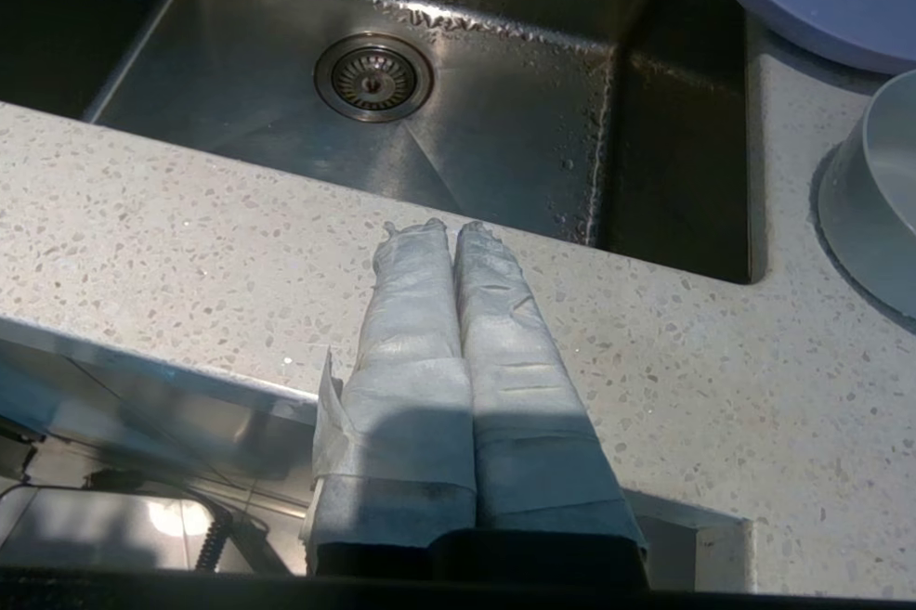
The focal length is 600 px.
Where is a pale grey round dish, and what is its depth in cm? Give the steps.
Position in the image: (901, 181)
Opposite edges: (899, 76), (899, 311)
Apparent span = 311 - 76 = 235 px
Physical span ≈ 10.1 cm
Distance = focal length × physical span / apparent span = 600 × 10.1 / 235 = 25.8 cm
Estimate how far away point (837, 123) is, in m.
0.30
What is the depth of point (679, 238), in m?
0.37
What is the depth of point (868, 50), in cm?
29.4
